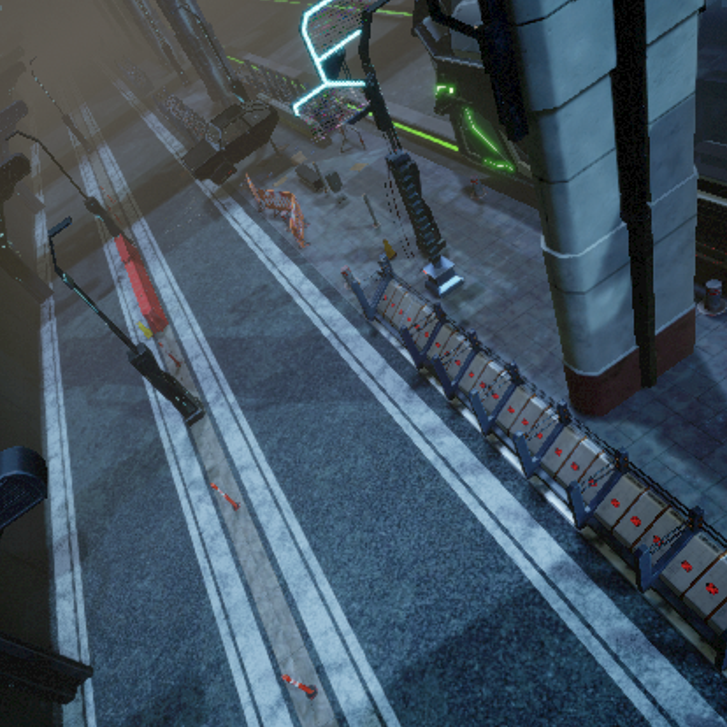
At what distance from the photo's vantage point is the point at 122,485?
13681 millimetres

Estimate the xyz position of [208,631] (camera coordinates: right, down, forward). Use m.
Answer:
(-2.94, 5.03, 10.09)

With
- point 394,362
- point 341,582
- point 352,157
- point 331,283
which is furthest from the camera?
point 352,157

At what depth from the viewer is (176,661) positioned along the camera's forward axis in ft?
32.5

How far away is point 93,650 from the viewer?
1071 cm

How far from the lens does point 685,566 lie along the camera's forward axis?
25.0 feet

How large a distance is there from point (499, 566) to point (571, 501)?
1666mm

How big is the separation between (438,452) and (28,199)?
3154 centimetres

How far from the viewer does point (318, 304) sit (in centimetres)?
1549

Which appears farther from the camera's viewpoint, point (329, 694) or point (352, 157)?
point (352, 157)

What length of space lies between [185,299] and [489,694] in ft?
49.0

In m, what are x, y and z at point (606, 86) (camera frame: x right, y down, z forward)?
(2.59, -2.97, 6.48)

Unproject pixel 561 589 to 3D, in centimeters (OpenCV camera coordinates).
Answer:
(291, 339, 846)

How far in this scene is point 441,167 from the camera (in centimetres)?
1765

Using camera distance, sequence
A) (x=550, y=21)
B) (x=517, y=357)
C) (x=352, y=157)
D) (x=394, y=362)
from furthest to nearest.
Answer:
(x=352, y=157) > (x=394, y=362) > (x=517, y=357) > (x=550, y=21)

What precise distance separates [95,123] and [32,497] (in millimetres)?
41242

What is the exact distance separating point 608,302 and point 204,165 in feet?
55.5

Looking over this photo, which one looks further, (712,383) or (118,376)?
(118,376)

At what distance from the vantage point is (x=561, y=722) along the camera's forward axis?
7.36m

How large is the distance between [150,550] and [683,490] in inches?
405

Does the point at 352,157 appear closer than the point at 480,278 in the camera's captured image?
No

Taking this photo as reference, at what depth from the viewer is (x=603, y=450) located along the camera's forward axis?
8877mm

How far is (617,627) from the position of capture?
788cm
